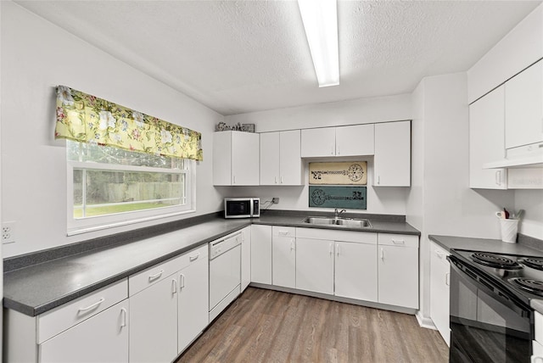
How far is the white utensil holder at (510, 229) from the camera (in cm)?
186.9
